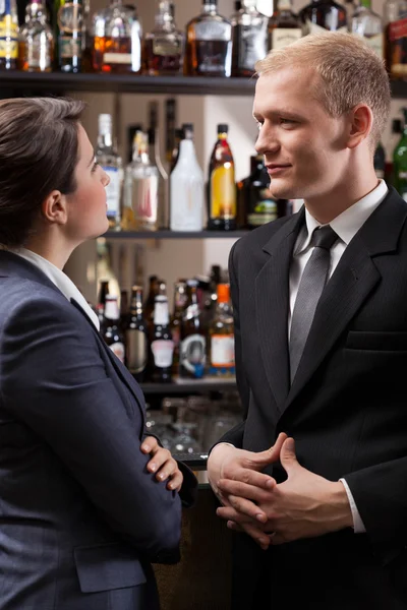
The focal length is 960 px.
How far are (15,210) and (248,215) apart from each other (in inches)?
78.6

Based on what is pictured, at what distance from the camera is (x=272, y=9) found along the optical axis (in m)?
3.68

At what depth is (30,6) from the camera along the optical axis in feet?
9.83

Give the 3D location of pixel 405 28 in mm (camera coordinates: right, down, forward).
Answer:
(668, -913, 3180)

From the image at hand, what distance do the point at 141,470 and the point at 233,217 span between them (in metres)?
2.05

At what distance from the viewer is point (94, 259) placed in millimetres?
3832

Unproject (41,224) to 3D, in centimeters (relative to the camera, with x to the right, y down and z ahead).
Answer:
(-22, -11, 128)

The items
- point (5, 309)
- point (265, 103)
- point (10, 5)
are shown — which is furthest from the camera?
point (10, 5)

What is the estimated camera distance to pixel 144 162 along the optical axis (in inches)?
125

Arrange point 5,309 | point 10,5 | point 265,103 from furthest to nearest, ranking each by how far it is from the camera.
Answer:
point 10,5, point 265,103, point 5,309

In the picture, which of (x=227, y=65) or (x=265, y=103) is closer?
(x=265, y=103)

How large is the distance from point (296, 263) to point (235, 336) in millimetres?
217

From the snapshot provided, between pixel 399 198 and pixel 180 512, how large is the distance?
1.86ft

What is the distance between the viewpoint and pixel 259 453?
1353 millimetres

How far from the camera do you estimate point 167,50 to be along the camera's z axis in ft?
10.0

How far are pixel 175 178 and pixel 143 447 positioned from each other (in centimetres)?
203

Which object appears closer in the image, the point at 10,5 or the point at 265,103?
the point at 265,103

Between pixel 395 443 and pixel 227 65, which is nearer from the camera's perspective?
pixel 395 443

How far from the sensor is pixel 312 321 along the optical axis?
1.37 m

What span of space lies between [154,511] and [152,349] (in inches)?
78.9

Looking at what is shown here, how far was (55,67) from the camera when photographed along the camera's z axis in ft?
9.99

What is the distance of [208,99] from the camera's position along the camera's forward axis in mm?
4531

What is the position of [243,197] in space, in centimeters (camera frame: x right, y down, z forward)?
(14, -36, 325)
